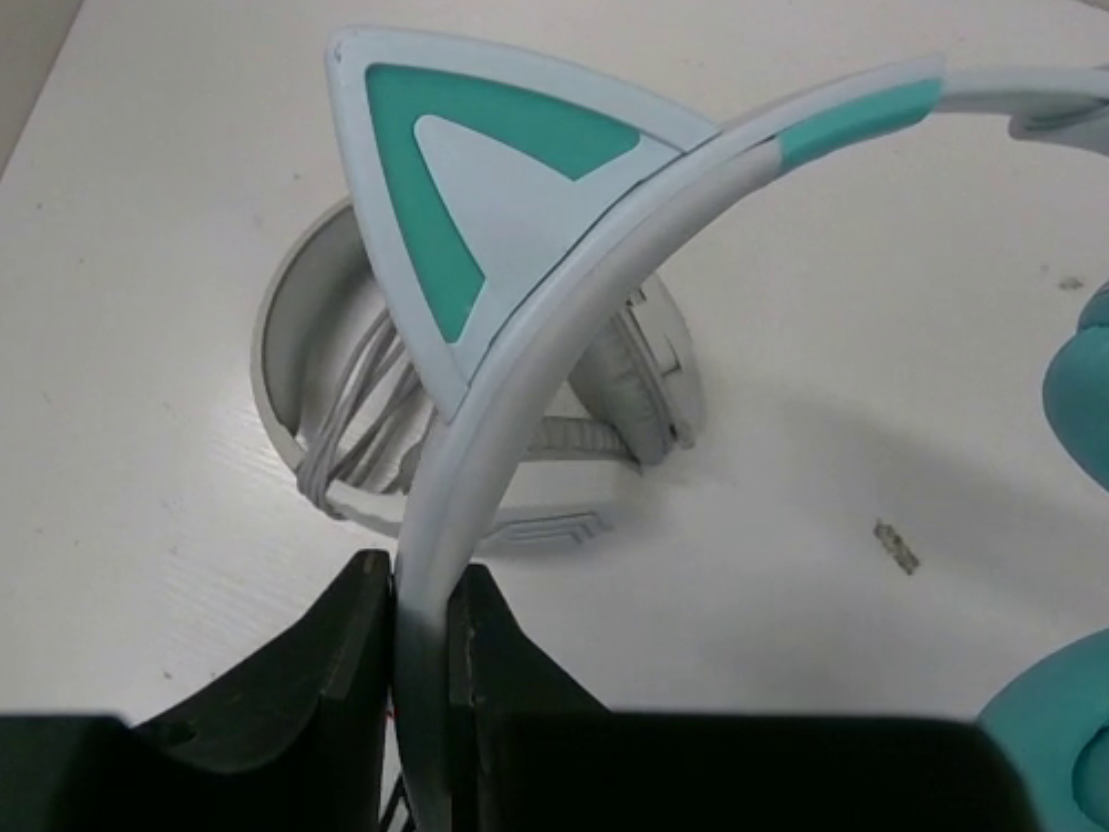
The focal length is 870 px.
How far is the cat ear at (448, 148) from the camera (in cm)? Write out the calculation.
True size ≈ 4.3 cm
Edges: (333, 40), (563, 255)
Size in the image = √((563 − 333)² + (255 − 40)²) = 315 px
Depth = focal length × true size ÷ size in the image = 870 × 4.3 ÷ 315 = 11.9 cm
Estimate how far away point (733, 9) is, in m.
0.47
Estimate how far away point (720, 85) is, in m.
0.47
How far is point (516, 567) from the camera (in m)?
0.47
